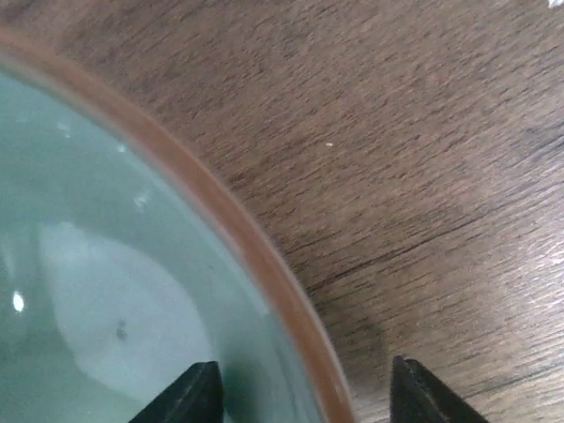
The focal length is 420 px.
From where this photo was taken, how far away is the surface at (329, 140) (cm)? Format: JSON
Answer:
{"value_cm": 9.7}
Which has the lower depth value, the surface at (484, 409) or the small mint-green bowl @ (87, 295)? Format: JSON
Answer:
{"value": "surface at (484, 409)"}
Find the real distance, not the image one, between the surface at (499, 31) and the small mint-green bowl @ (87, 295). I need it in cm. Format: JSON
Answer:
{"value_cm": 11.9}
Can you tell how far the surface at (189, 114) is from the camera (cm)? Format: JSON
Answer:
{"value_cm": 10.6}
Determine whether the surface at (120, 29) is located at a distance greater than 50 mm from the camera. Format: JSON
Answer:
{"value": true}
